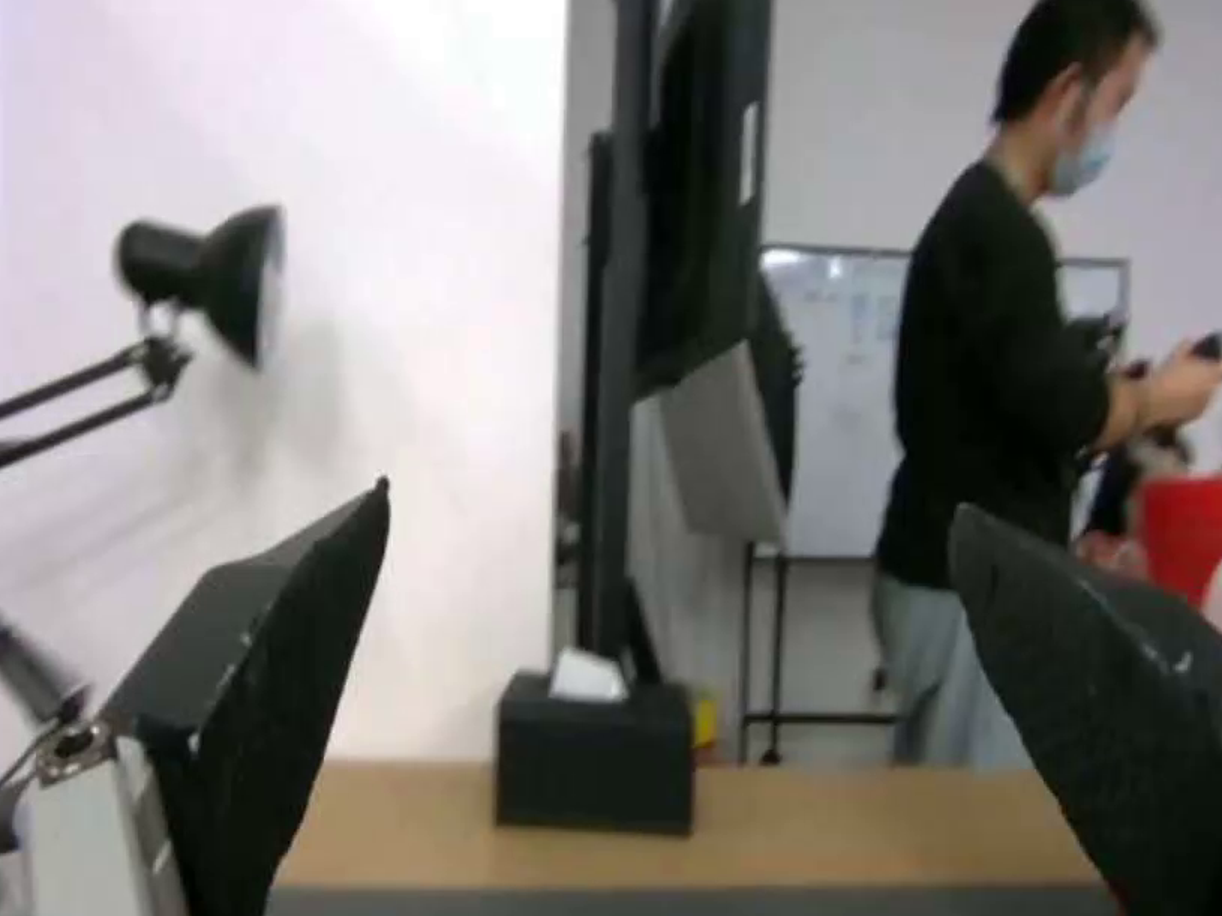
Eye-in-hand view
Give me the longest visible dimension of the black tissue box. [mm] Roughly is fine. Return JSON.
Answer:
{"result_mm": 184}
How far back from the lens is the black tissue box? [mm] Roughly is fine. Return JSON.
Answer:
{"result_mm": 690}
